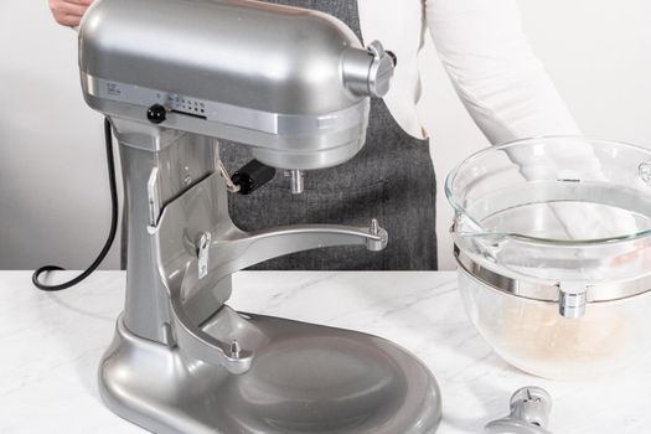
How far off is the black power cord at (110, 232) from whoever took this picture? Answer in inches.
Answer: Around 73.9 in
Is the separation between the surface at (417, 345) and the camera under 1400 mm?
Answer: Nope
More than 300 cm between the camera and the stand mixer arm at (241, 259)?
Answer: Nope
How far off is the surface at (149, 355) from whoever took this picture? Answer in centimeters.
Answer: Around 168.6 cm
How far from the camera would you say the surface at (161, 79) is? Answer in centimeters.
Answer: Around 153.2 cm
